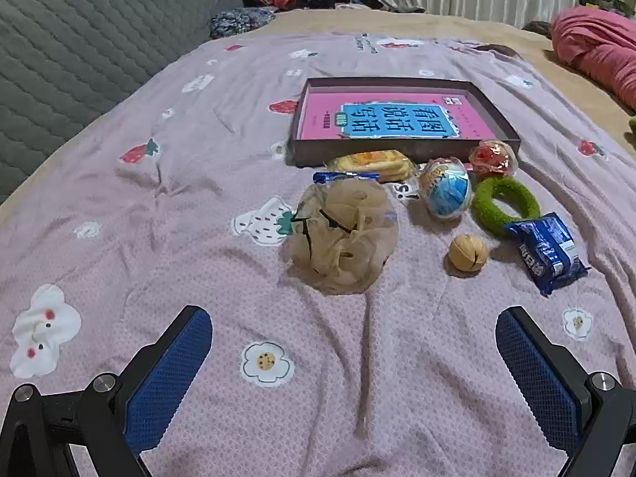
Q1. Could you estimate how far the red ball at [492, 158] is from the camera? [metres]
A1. Around 0.351 metres.

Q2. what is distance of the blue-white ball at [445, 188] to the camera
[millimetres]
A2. 301 millimetres from the camera.

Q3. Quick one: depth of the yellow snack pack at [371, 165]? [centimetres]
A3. About 37.6 centimetres.

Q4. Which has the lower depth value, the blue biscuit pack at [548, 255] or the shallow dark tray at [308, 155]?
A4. The blue biscuit pack sits closer.

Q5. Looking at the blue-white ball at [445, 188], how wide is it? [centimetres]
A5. My estimate is 4.9 centimetres.

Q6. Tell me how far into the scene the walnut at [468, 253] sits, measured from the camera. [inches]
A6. Close to 10.3 inches.

